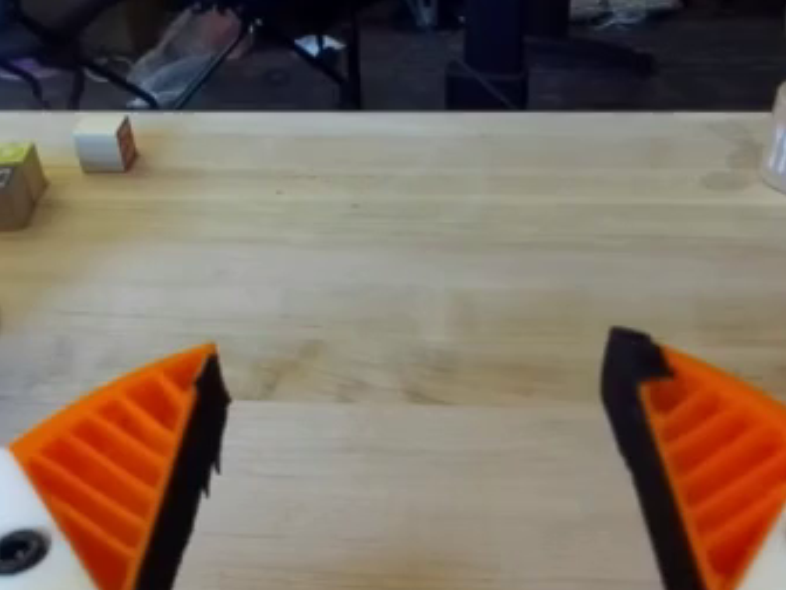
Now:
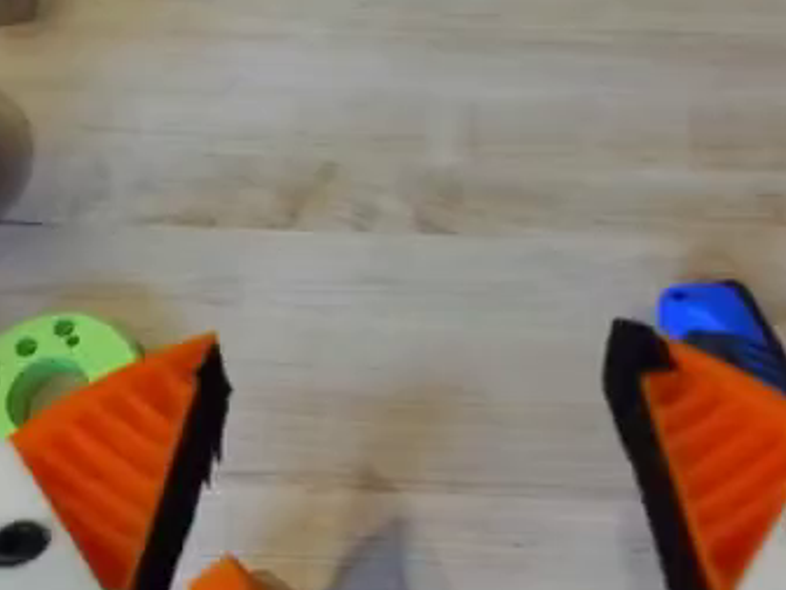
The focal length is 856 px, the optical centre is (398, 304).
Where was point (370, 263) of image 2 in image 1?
[354, 433]
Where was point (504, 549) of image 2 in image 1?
out of view
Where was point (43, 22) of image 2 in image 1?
[34, 230]
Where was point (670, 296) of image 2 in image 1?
hidden
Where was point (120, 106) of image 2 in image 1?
[98, 295]
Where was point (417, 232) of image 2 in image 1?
[408, 403]
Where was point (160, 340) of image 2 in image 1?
hidden
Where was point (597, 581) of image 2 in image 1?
out of view
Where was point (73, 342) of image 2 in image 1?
out of view
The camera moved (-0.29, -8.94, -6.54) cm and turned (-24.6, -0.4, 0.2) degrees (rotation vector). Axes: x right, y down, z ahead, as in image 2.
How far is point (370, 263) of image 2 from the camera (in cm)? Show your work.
Match in image 1: (354, 433)
Lens distortion: small
With the camera's turn undone = (354, 433) rotated by (24.6, 0.4, -0.2) degrees = (359, 58)
Shift in y = 58 - 263 = -205 px
Pixels from centre = 58 - 304 = -246 px
Depth = (focal length * move down - pixels from centre * move ahead) / shift = (856 * (-8.94) - (-246) * (-6.54)) / (-205) = (-7652.64 - 1608.84) / (-205) = -9261.48 / (-205) = 45.2 cm
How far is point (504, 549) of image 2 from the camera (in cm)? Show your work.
Match in image 1: out of view, so can't triangulate
Depth ~ 38.3 cm
